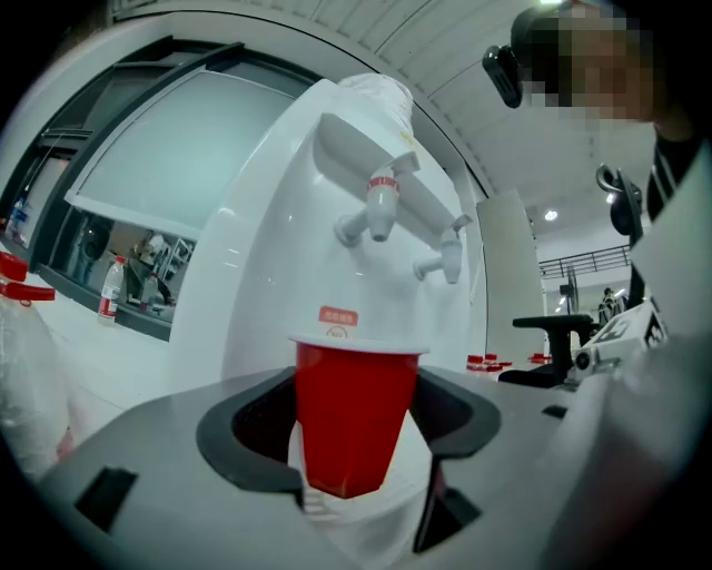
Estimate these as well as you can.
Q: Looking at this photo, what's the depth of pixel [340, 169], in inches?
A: 6.1
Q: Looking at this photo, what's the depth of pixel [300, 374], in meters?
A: 0.080
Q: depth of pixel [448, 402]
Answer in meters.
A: 0.063
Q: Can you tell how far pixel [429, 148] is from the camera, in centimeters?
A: 157.4
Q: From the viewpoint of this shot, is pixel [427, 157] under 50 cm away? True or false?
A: true
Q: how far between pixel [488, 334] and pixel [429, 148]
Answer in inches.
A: 81.3
